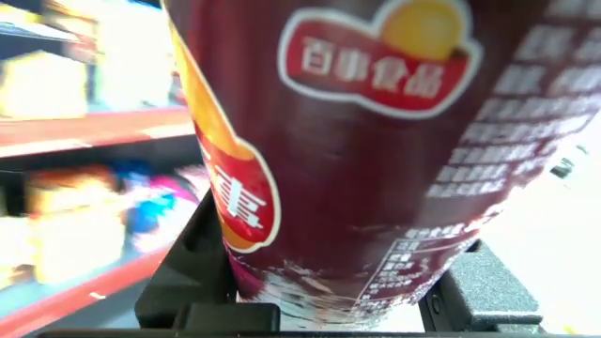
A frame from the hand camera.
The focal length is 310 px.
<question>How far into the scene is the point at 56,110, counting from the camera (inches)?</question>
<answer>I'd say 15.7 inches.</answer>
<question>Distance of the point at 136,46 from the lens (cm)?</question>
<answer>About 43.9 centimeters from the camera.</answer>
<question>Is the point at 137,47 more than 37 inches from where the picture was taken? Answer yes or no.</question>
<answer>no</answer>
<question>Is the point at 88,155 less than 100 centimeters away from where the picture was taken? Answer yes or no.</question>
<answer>yes</answer>
